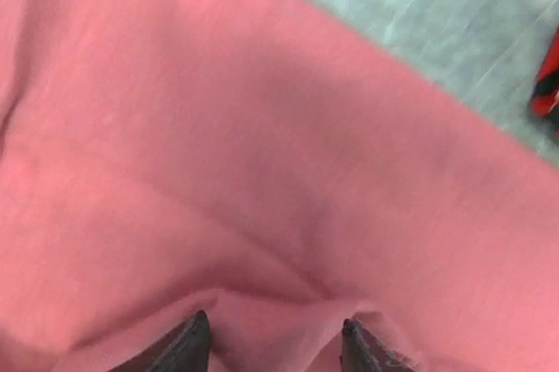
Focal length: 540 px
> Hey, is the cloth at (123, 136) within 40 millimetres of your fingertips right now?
No.
